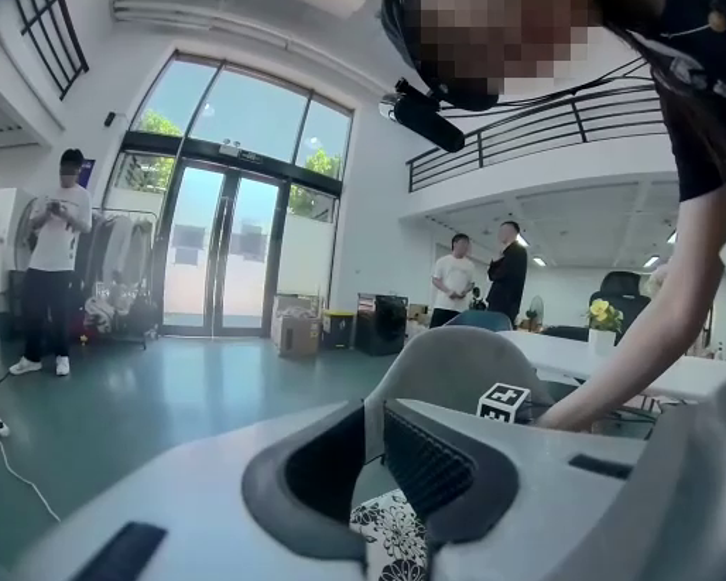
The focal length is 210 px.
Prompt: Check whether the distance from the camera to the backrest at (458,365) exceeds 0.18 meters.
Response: Yes

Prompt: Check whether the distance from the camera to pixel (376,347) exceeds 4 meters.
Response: No

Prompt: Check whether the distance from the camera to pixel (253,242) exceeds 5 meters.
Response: No

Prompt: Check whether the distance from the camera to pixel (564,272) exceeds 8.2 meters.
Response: No

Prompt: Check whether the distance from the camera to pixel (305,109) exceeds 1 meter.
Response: Yes

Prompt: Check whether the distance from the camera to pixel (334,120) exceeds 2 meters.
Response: Yes

